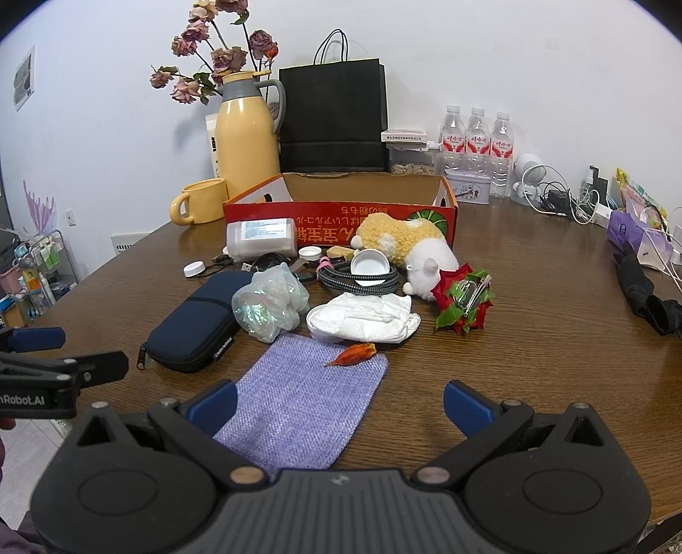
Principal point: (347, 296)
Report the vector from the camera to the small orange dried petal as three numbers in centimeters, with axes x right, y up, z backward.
(0.9, -3.6, -23.8)

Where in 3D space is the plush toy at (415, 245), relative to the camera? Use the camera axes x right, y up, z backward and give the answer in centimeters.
(8.0, 6.6, -33.2)

